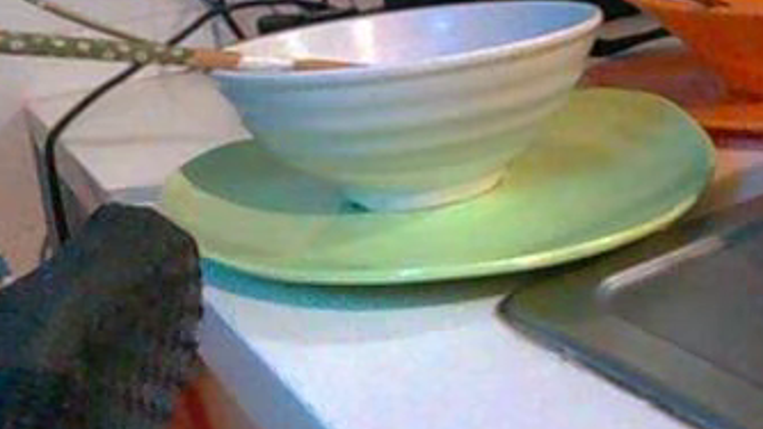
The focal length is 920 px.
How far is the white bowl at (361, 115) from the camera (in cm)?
33.7
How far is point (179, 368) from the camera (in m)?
0.091
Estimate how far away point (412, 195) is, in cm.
34.2
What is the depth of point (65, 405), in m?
0.066
